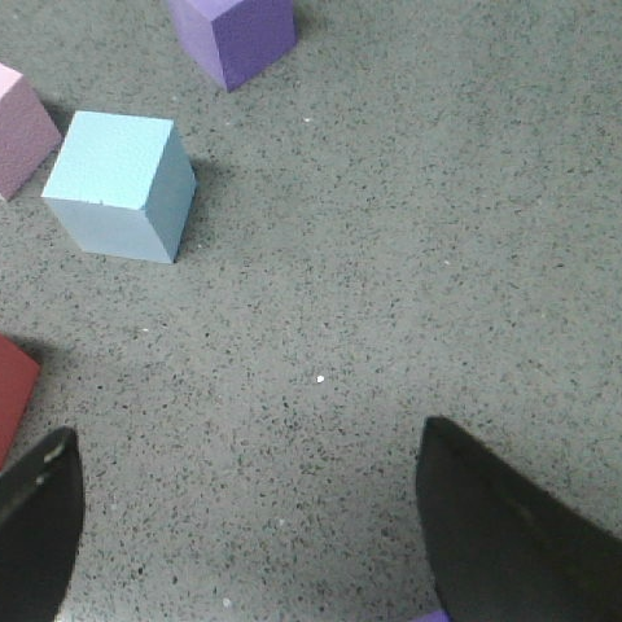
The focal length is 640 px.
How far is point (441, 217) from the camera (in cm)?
37.4
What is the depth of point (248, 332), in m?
0.359
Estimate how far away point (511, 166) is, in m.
0.382
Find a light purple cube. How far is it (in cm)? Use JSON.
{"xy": [235, 38], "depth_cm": 40.5}
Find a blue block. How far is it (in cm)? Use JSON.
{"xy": [119, 187], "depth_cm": 33.7}
